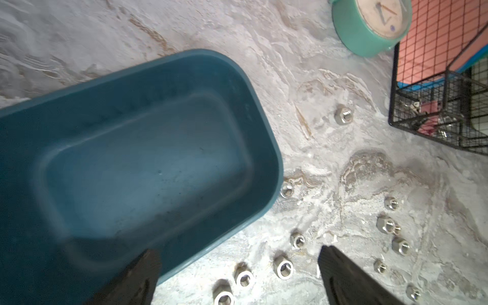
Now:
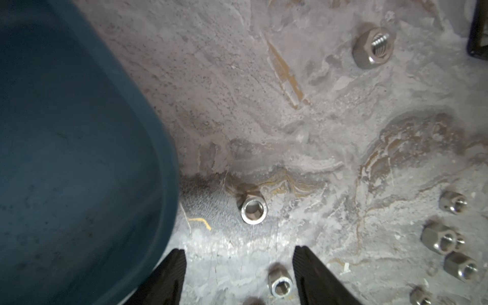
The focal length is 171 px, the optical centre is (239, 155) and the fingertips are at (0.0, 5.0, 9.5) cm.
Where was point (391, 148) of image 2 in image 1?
[355, 167]
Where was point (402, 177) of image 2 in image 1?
[362, 185]
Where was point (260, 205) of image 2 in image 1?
[290, 188]
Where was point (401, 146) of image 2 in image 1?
[360, 167]
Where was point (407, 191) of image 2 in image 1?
[366, 194]
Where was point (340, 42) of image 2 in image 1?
[328, 111]
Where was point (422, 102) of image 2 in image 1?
[369, 145]
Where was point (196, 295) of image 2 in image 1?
[248, 244]
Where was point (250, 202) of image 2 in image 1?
[285, 186]
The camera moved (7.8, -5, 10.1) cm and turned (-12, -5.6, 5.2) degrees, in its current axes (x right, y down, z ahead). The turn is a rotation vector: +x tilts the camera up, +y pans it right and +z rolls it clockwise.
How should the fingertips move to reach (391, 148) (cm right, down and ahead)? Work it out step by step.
In image 1: (355, 167)
Lens distortion: small
Without the rotation = (355, 167) rotated by (12, 5.6, -5.2) degrees = (382, 118)
Shift in y = 118 - 148 = -30 px
Pixels from centre = 118 - 155 = -37 px
Depth = (focal length * move down - pixels from centre * move ahead) / shift = (171 * (-5) - (-37) * 10.1) / (-30) = (-855 - (-373.7)) / (-30) = -481.3 / (-30) = 16.0 cm
Right of the camera = (x - centre x) * depth / focal length = (391 - 239) * 16.0 / 171 = 14.2 cm
Down from the camera = (y - centre y) * depth / focal length = (148 - 155) * 16.0 / 171 = -0.7 cm
From the fingertips = (right, down, depth) - fingertips = (14.2, -0.7, 16.0) - (0.0, 5.0, 9.5) = (14.2, -5.7, 6.5) cm
Would closing now pinch that exact spot? no
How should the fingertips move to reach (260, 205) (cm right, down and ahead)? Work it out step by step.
In image 1: (290, 188)
Lens distortion: small
Without the rotation = (290, 188) rotated by (12, 5.6, -5.2) degrees = (309, 147)
Shift in y = 147 - 205 = -58 px
Pixels from centre = 147 - 155 = -8 px
Depth = (focal length * move down - pixels from centre * move ahead) / shift = (171 * (-5) - (-8) * 10.1) / (-58) = (-855 - (-80.8)) / (-58) = -774.2 / (-58) = 13.3 cm
Right of the camera ≈ 1.7 cm
Down from the camera ≈ 3.6 cm
From the fingertips = (right, down, depth) - fingertips = (1.7, 3.6, 13.3) - (0.0, 5.0, 9.5) = (1.7, -1.4, 3.8) cm
Would closing now pinch that exact spot? no
